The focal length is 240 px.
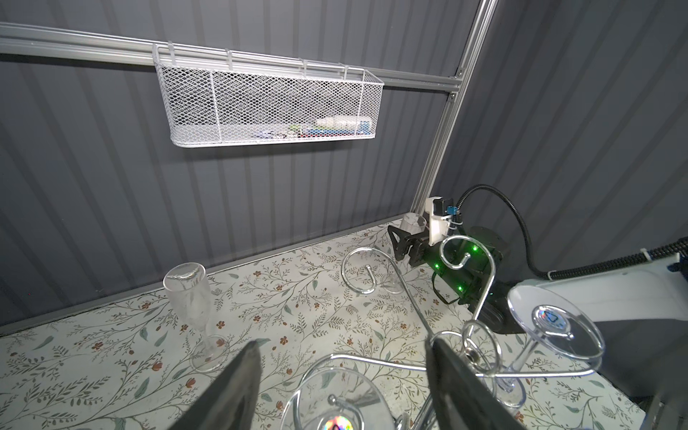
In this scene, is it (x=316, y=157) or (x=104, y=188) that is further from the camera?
(x=316, y=157)

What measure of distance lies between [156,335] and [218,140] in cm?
39.7

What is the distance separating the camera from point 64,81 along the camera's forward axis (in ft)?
1.18

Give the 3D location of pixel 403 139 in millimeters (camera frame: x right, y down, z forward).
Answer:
(192, -230, 784)

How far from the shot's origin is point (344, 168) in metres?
0.72

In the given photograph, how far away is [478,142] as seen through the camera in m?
0.75

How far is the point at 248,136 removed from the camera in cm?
42.0

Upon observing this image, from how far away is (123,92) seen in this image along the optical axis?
39.9cm

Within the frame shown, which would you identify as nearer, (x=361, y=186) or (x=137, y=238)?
(x=137, y=238)

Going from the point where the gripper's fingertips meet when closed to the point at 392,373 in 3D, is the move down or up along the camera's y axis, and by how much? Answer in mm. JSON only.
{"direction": "down", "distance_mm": 251}

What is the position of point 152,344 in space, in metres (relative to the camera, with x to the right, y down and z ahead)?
(-0.379, 0.239, 0.475)

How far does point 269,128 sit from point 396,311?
491mm

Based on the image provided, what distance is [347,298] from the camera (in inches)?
24.44

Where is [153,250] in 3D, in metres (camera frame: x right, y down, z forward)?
(-0.447, 0.077, 0.562)

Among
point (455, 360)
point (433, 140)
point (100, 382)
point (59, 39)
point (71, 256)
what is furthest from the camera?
point (433, 140)

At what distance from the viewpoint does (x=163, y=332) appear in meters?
0.49

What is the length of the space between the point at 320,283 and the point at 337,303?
0.07m

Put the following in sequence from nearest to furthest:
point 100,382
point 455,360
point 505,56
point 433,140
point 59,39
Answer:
point 455,360
point 59,39
point 100,382
point 505,56
point 433,140

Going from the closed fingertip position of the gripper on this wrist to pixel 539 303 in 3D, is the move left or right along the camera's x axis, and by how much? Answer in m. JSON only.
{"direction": "right", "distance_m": 0.186}

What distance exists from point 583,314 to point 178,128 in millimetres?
532

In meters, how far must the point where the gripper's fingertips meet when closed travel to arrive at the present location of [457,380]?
0.04

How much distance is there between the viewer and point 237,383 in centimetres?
7.3

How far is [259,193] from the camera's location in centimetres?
62.4

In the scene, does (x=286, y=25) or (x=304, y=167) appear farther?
(x=304, y=167)

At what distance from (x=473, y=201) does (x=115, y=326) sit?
990mm

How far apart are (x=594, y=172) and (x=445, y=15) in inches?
19.81

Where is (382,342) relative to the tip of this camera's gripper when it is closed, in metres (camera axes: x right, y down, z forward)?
(0.087, 0.217, 0.448)
